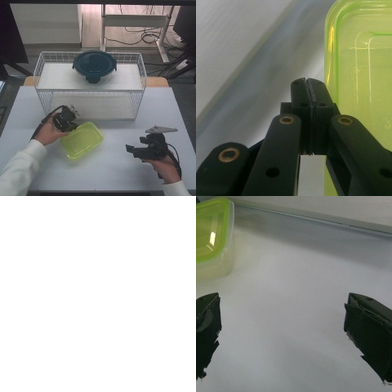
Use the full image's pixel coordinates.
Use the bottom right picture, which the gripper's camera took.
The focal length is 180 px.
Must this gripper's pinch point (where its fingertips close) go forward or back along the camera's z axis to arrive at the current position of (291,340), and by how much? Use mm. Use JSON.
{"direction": "forward", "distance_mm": 66}

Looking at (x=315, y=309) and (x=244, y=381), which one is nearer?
(x=244, y=381)

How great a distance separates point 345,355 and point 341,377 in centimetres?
1.9

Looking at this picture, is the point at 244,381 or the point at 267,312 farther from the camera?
the point at 267,312

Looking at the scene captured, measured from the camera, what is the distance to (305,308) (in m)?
0.192

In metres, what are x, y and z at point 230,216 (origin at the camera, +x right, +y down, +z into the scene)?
(-0.079, -0.098, 0.212)

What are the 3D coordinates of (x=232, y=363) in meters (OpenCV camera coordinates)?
(-0.063, 0.071, 0.174)

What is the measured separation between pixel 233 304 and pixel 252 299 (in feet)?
0.078

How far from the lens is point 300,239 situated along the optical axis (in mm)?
237

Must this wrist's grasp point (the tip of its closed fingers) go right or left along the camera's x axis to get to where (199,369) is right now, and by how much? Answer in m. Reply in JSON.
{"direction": "left", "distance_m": 0.030}

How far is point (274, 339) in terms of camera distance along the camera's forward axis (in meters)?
0.181

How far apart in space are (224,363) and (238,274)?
10.9 cm

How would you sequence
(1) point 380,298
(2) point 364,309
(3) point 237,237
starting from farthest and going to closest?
(3) point 237,237 > (1) point 380,298 > (2) point 364,309

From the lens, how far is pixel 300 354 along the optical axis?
0.562ft

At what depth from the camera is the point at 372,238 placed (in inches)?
8.74

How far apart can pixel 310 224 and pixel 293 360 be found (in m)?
0.176

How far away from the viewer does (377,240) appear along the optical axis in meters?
0.220

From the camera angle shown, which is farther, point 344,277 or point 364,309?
point 344,277

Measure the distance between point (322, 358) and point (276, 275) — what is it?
106 millimetres

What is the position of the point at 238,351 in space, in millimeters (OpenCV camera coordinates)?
(-58, 60, 179)

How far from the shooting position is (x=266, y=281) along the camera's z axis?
0.214 m

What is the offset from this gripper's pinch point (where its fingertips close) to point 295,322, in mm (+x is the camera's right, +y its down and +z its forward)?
(9, 23, 74)

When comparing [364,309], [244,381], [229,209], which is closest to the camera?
[364,309]

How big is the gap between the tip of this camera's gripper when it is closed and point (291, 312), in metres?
0.081

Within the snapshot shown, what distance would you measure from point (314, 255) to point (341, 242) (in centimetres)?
3.7

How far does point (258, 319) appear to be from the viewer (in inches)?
7.58

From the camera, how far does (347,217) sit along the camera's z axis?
0.224 m
